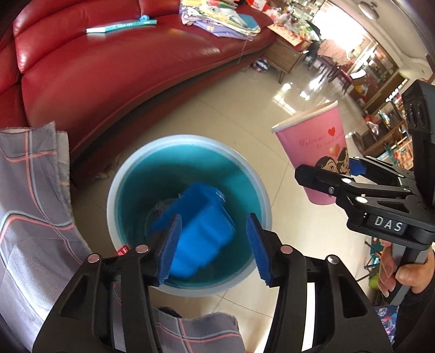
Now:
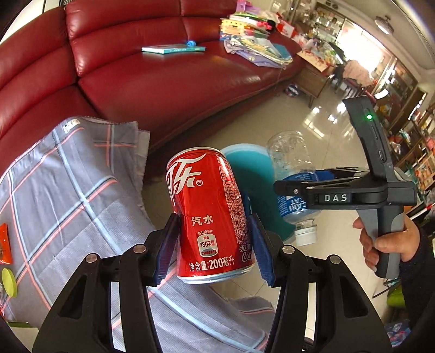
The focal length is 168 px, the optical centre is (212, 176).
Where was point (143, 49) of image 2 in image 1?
[87, 30]
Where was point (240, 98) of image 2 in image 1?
[191, 73]
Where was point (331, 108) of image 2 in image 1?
[304, 85]
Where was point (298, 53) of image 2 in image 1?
[269, 26]
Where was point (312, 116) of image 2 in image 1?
[282, 92]
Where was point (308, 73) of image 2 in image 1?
[279, 48]
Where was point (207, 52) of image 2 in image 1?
[159, 25]
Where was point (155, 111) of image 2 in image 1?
[77, 103]
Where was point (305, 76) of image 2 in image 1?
[275, 50]
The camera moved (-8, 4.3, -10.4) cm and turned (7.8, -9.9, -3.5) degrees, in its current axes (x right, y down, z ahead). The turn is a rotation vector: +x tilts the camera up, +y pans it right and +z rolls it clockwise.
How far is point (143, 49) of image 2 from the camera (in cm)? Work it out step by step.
In image 1: (87, 30)
Lens distortion: too large to triangulate
Estimated depth ≈ 63.5 cm
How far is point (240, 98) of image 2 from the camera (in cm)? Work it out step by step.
In image 1: (191, 73)
Lens distortion: too large to triangulate
Estimated depth ≈ 66.6 cm
